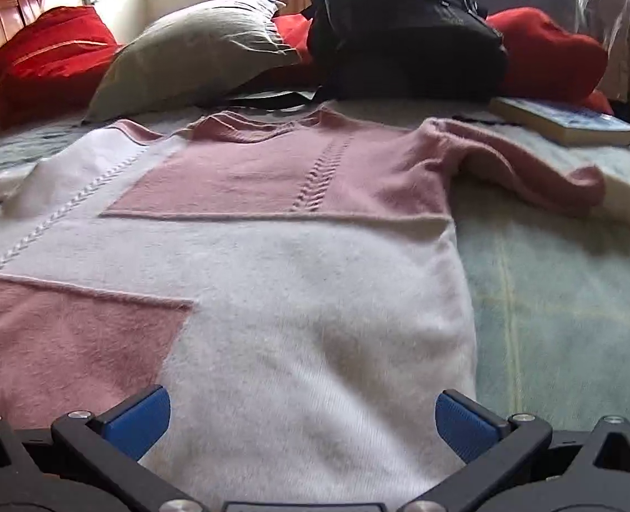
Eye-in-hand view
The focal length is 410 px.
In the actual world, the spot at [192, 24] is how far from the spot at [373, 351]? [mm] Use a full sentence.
The actual distance between the spot at [192, 24] and the spot at [373, 351] is close to 851 millimetres.
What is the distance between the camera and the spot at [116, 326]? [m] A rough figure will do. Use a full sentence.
Relative to the camera, the spot at [116, 326] sits at a depth of 0.20 metres.
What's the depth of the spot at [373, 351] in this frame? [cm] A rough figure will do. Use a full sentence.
The depth of the spot at [373, 351] is 19 centimetres.
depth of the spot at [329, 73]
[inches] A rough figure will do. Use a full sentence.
The spot at [329, 73] lies at roughly 26 inches from the camera.
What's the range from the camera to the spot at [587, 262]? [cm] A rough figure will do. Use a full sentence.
In this image, the depth of the spot at [587, 262] is roughly 26 centimetres.
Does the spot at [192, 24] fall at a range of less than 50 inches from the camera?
yes
